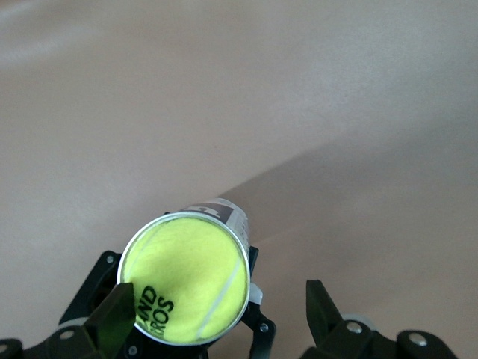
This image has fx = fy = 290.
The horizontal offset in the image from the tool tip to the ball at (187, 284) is 1.6cm to the left.
